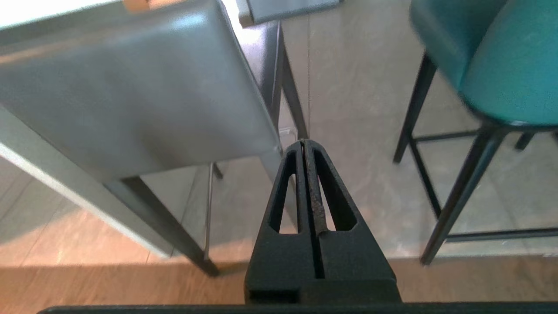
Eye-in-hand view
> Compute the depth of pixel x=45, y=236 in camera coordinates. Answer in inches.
48.3 inches
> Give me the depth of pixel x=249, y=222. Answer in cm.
102.5 centimetres
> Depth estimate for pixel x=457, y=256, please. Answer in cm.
79.3 centimetres
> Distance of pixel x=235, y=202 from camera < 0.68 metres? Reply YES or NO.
NO
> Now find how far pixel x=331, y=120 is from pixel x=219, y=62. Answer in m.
0.946 metres
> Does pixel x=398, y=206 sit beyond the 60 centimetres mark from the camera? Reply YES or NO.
YES
